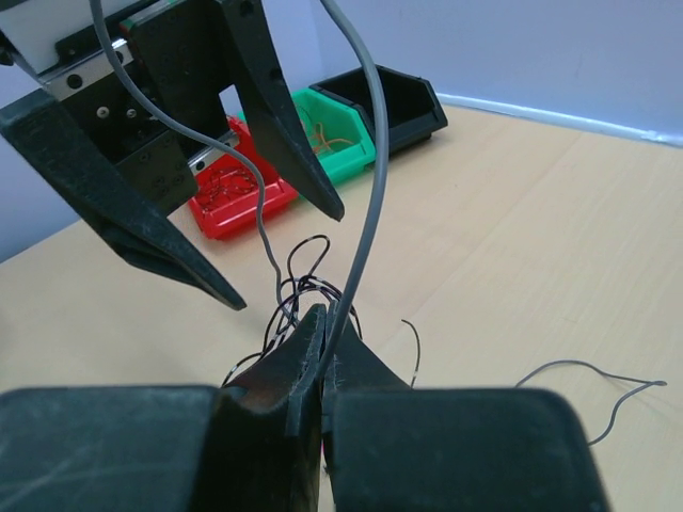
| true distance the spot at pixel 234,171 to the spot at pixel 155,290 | 22.9 centimeters. |
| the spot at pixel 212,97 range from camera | 22.3 centimeters. |
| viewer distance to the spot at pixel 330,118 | 59.8 centimeters. |
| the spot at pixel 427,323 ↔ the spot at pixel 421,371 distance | 4.9 centimeters. |
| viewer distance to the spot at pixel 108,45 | 17.2 centimeters. |
